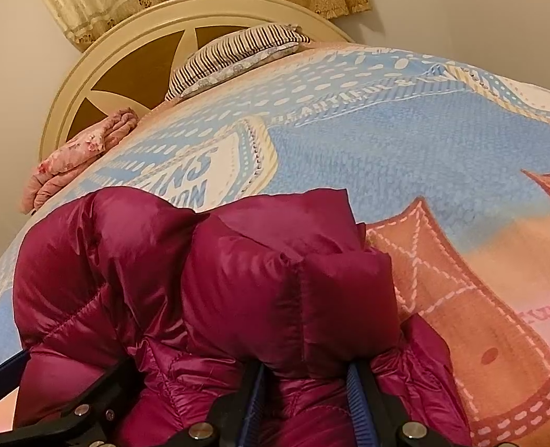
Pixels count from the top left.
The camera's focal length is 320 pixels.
* **extra depth of the point at (49, 154) over the point at (545, 329) (centimeters):** 141.0
* **extra depth of the point at (212, 87) over the point at (86, 411) (centimeters):** 107.9
* **extra depth of the point at (512, 174) over the point at (174, 225) (centimeters):** 4.0
